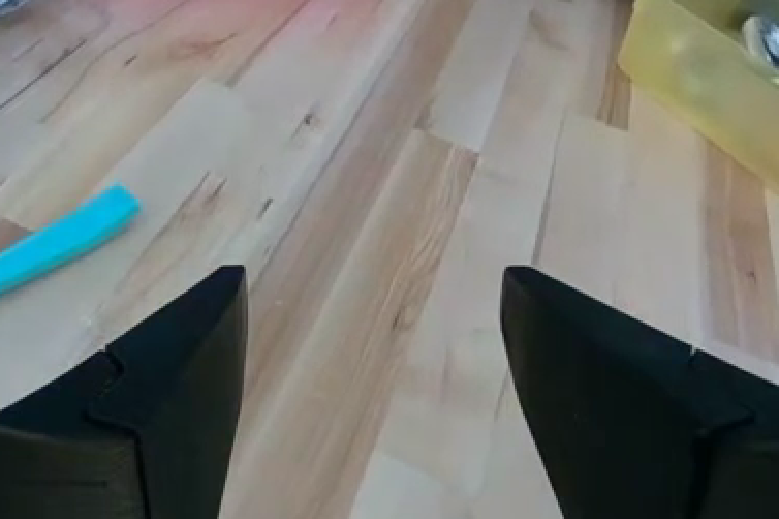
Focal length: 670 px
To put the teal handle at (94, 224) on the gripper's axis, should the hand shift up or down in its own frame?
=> down
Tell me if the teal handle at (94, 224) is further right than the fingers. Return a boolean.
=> False
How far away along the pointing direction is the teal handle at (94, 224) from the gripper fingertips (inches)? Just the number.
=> 7.4
